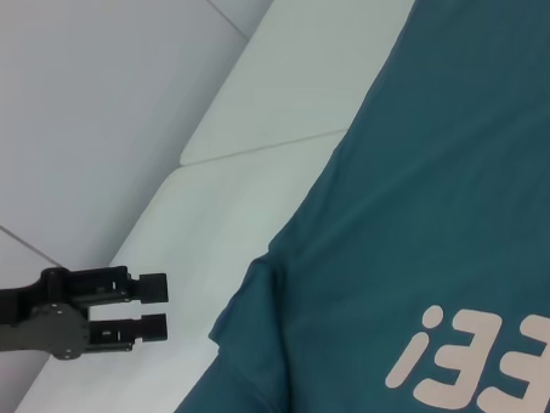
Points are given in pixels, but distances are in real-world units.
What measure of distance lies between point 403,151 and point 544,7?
13.4 cm

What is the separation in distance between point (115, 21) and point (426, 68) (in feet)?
1.48

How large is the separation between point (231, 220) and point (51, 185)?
28.4cm

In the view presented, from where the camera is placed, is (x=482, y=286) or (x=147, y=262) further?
(x=147, y=262)

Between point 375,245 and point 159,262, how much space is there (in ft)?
1.03

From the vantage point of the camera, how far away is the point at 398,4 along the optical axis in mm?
693

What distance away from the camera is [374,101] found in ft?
1.99

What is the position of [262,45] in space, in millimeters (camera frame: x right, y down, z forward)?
(-15, -200, 915)

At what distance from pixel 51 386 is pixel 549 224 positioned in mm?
553

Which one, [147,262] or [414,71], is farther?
[147,262]

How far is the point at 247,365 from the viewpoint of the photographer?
0.50m

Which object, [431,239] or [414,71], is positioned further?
[414,71]

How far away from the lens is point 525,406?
0.33m

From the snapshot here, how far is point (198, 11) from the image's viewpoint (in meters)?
0.95

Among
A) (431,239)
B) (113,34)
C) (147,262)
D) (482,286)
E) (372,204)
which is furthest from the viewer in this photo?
(113,34)

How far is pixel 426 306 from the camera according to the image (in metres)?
0.42

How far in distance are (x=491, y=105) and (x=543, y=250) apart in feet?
0.46

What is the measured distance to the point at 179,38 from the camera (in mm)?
937

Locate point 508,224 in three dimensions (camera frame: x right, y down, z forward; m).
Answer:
(0.128, 0.010, 0.409)

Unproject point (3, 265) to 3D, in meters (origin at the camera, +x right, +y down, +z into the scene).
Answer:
(-0.306, 0.066, 0.827)

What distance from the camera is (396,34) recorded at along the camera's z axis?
0.66m

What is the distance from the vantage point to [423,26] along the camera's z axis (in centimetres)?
62.6

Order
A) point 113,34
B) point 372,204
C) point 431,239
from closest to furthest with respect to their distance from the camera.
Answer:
point 431,239 < point 372,204 < point 113,34
